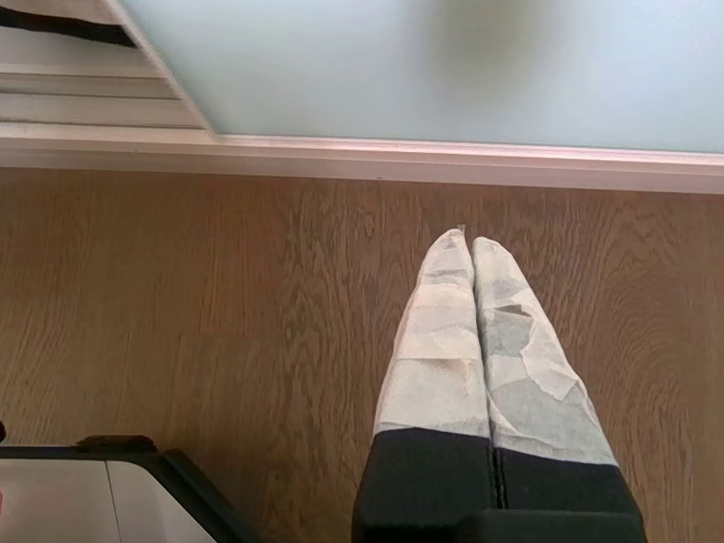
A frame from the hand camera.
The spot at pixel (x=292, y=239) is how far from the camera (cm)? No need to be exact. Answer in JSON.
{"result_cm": 76}
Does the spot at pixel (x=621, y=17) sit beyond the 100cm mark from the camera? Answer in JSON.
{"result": false}
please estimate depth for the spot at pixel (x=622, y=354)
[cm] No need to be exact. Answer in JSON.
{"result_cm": 67}
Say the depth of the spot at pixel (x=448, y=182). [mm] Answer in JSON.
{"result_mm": 753}
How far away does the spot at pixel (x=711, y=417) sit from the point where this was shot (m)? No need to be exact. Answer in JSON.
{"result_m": 0.65}
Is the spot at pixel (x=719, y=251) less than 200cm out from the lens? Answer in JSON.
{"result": true}
